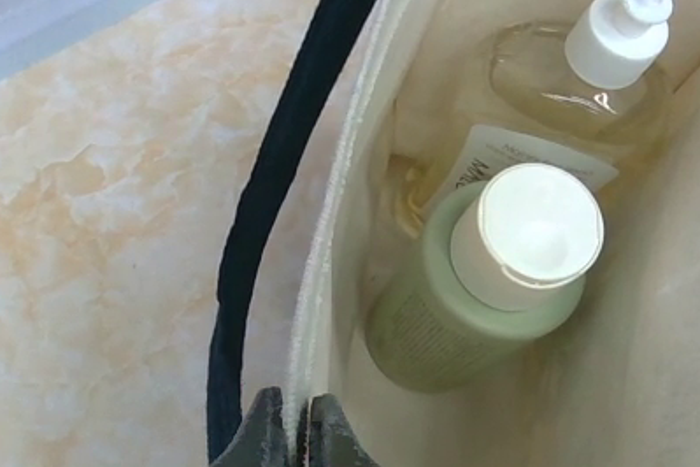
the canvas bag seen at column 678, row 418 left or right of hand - Right
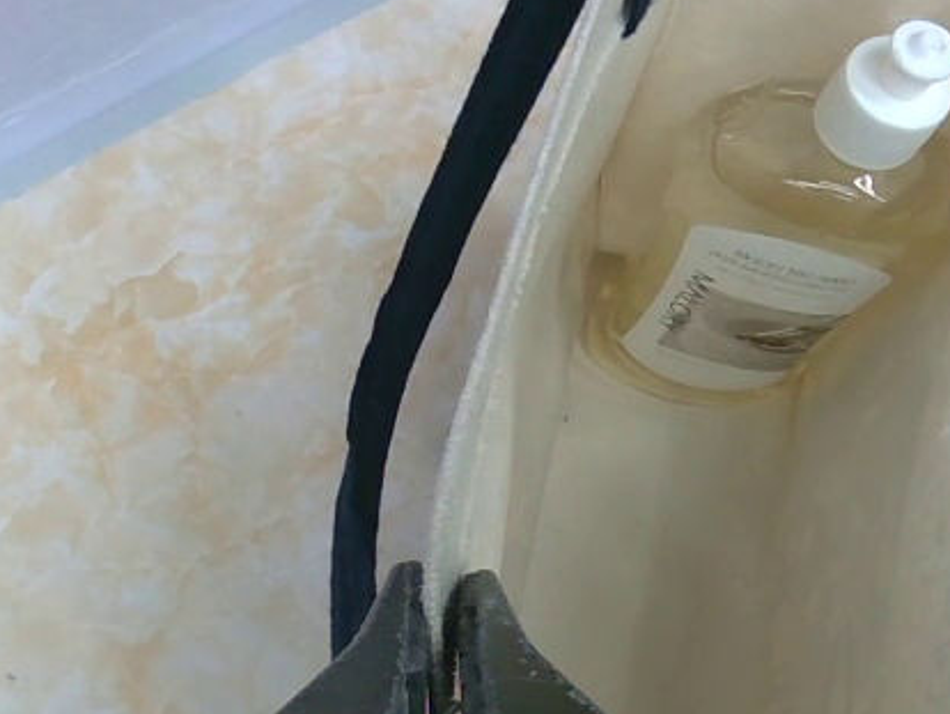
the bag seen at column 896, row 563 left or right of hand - Right
